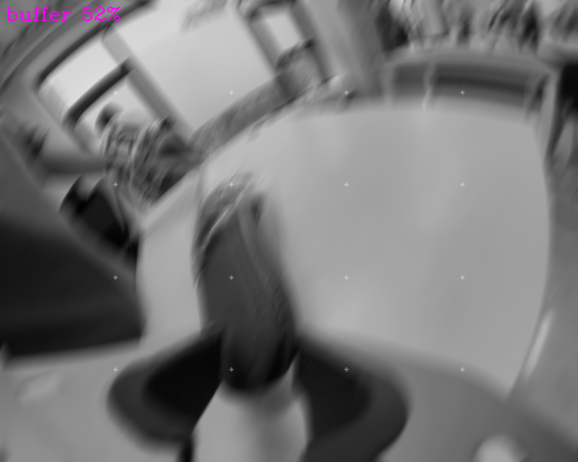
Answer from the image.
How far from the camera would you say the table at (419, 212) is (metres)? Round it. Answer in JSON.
{"value_m": 0.17}

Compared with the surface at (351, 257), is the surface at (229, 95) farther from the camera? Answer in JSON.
{"value": true}

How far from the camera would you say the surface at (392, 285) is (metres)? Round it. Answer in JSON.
{"value_m": 0.14}

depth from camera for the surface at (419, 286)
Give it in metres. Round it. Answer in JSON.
{"value_m": 0.13}

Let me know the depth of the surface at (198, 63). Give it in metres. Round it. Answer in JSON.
{"value_m": 1.66}

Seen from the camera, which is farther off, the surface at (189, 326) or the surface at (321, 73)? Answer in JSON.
{"value": "surface at (321, 73)"}

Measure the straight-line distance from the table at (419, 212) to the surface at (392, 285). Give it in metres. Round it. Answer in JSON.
{"value_m": 0.08}

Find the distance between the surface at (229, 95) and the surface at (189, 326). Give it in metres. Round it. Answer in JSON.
{"value_m": 2.70}

